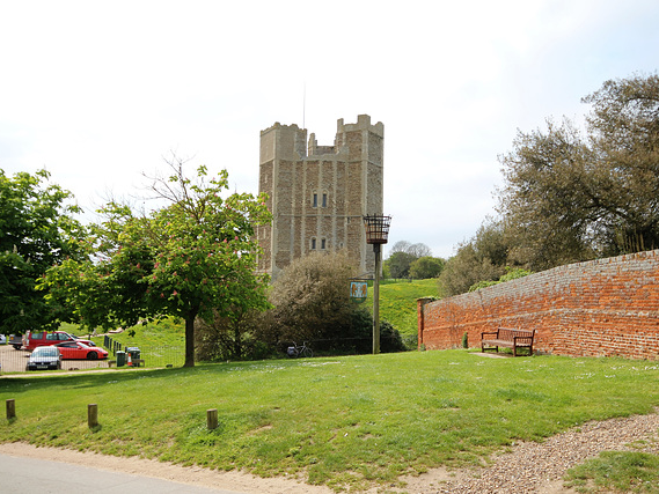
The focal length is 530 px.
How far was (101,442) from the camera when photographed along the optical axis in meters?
9.05

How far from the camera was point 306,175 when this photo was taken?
222 feet

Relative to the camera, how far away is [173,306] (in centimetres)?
1749

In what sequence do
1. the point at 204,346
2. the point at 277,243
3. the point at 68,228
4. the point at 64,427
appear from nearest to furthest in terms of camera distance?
1. the point at 64,427
2. the point at 68,228
3. the point at 204,346
4. the point at 277,243

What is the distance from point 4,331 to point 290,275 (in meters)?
16.6

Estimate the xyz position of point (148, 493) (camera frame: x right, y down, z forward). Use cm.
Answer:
(-218, 298, 643)

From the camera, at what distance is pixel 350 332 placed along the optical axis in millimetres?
32352

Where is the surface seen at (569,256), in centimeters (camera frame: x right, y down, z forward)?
(954, 37, 2067)

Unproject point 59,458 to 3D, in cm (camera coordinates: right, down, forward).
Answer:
(-444, 349, 878)

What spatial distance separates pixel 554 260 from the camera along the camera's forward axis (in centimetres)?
2082

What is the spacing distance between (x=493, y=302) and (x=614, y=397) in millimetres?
11201

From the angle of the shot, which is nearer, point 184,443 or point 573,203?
point 184,443

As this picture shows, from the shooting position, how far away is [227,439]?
781 centimetres

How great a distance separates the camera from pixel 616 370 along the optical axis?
9.55 metres

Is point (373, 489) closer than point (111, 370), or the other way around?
point (373, 489)

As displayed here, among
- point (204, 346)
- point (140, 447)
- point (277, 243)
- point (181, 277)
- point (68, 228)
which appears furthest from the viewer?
point (277, 243)

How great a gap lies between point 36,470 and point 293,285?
23.4m

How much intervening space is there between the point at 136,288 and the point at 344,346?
53.9ft

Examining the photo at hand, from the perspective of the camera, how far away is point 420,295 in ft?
172

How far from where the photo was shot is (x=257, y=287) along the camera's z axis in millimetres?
19299

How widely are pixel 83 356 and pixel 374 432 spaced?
31.6 metres

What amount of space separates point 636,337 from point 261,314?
2114 centimetres

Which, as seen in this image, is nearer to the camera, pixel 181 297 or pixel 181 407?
pixel 181 407
